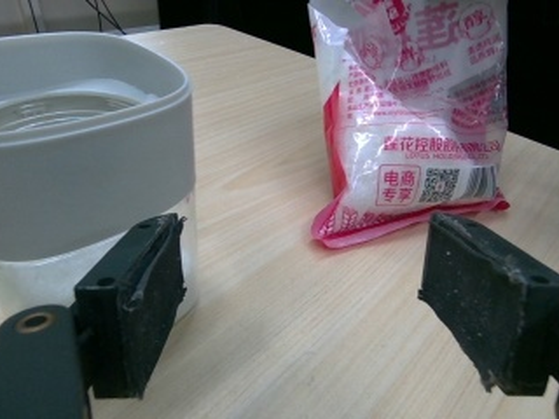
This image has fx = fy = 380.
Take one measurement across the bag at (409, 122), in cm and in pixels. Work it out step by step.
True span ≈ 12.2 cm
Edges: (324, 123), (506, 122)
Span in the image = √((506 - 324)² + (123 - 122)²) = 182 px
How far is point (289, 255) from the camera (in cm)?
20.7
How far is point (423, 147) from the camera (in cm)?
22.8
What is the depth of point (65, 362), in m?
0.054
